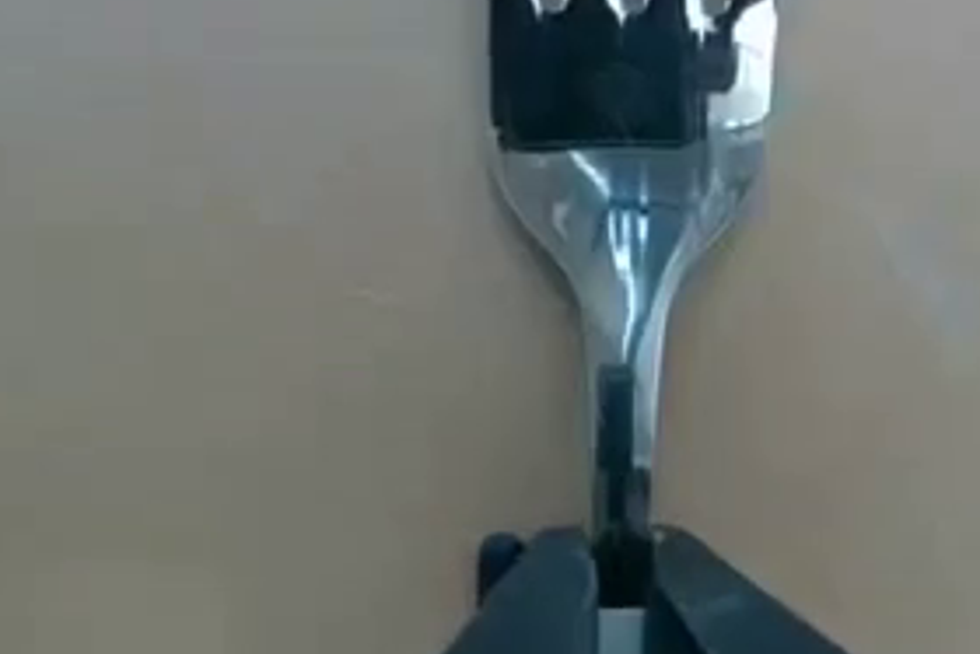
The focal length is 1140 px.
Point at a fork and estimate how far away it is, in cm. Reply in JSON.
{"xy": [628, 78], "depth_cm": 11.0}
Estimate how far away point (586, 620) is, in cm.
8.5
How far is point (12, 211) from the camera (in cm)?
11.9
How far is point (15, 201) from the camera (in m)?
0.119
